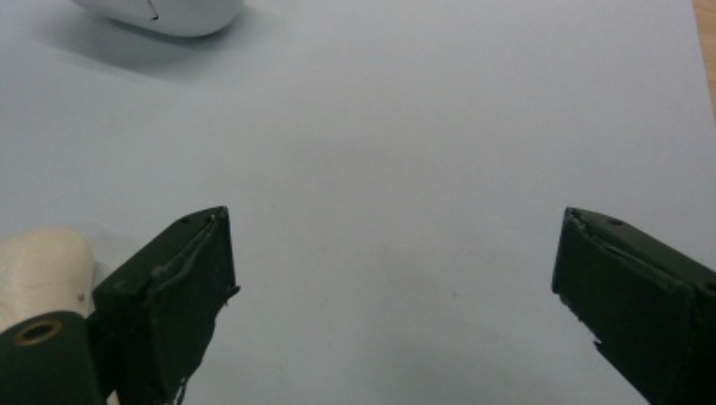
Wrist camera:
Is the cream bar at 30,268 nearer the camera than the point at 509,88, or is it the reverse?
The cream bar at 30,268.
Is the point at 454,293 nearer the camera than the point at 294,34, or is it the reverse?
The point at 454,293.
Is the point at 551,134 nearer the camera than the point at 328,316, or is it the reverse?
The point at 328,316.
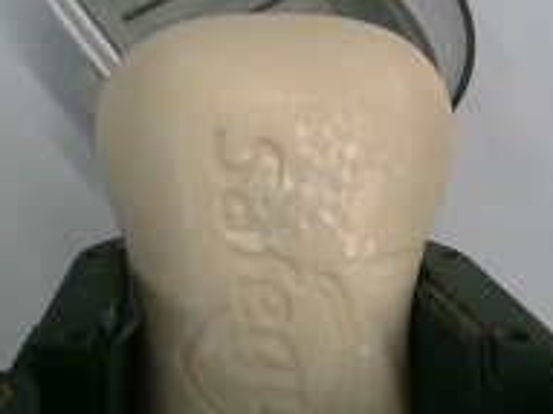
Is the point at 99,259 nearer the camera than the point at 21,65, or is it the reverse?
The point at 99,259.
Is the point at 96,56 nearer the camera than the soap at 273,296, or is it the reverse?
The soap at 273,296.
